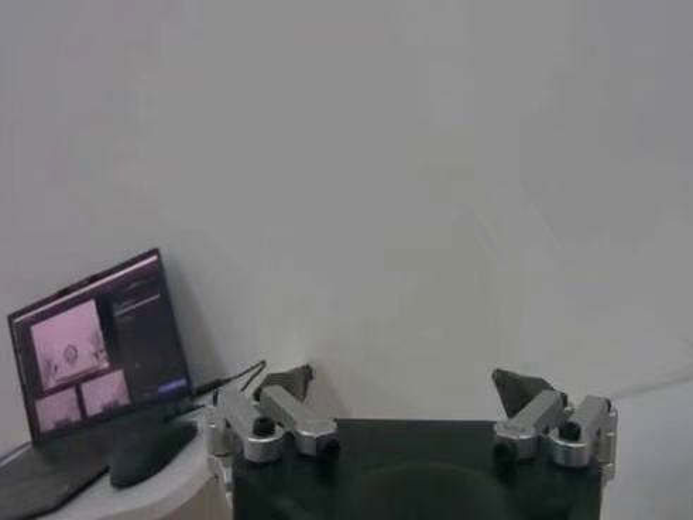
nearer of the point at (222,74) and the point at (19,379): point at (222,74)
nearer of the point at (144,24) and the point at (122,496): point at (122,496)
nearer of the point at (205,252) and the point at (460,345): point at (460,345)
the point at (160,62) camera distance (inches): 29.9
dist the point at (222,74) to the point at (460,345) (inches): 21.6
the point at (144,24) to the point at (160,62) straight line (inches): 2.5
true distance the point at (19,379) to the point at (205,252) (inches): 19.7
